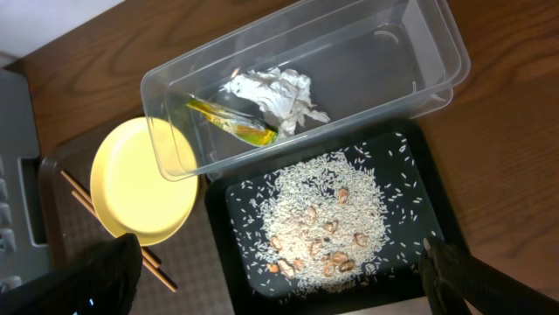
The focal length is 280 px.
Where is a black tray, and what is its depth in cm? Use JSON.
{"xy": [395, 134], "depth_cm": 34.4}
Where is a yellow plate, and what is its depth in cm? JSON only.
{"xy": [142, 202], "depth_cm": 42.8}
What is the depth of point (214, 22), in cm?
42.1
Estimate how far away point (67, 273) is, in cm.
6.8
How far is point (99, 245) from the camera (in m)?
0.443
